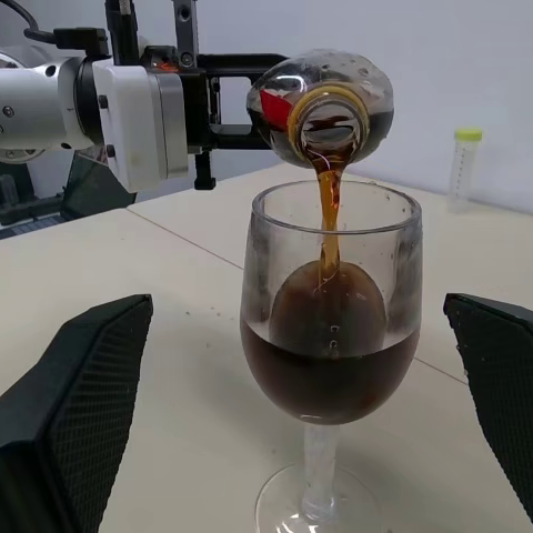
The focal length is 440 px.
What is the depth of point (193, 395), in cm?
30.4
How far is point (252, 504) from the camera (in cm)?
23.3
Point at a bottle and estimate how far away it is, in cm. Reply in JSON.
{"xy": [324, 99], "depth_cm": 15.6}
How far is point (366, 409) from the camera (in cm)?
16.7
